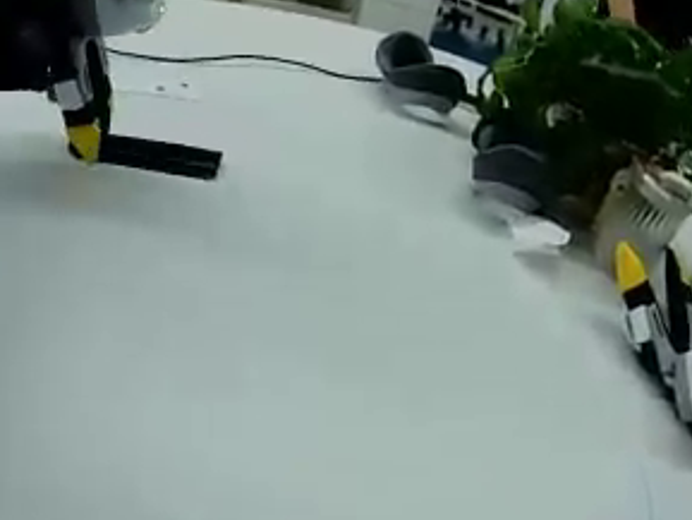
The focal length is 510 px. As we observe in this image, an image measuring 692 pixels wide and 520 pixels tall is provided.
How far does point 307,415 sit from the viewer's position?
29.0cm

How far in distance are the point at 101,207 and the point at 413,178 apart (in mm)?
325

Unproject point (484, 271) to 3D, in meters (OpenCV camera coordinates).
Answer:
(0.130, 0.008, 0.457)

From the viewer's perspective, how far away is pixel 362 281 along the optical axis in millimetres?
396

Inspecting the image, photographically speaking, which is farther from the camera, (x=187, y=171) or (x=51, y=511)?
(x=187, y=171)

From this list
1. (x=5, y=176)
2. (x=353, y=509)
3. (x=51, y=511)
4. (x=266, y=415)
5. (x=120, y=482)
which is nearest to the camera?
(x=51, y=511)

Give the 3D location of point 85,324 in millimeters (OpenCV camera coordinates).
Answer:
(-166, 40, 290)

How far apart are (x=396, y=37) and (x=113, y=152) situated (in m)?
0.507

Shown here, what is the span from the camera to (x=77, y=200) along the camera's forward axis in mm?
381

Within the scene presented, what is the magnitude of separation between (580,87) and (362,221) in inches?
12.00

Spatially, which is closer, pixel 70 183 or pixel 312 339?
pixel 312 339

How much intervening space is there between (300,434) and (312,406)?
0.022 m

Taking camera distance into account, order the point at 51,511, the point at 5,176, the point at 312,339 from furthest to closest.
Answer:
the point at 5,176 > the point at 312,339 > the point at 51,511

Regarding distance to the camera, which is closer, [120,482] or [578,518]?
[120,482]

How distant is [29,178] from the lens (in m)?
0.387

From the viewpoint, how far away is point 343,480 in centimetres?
26.5

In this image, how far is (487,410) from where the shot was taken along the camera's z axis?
1.101 ft

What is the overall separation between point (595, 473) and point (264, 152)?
42.3 cm

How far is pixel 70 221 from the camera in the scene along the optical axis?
0.358m

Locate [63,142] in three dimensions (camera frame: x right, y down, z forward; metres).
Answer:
(-0.276, -0.128, 0.445)

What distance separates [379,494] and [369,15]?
2458mm

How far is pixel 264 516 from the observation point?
0.771 ft

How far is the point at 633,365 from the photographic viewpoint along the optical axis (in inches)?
16.97
